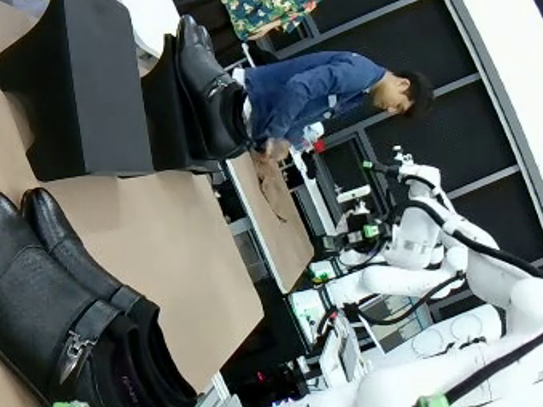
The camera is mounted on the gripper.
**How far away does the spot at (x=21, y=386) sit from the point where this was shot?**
~44.1 cm.

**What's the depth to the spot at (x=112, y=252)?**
~71.6 cm.

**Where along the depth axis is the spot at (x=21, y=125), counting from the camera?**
~61.9 cm.

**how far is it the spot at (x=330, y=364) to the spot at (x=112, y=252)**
~173.5 cm.

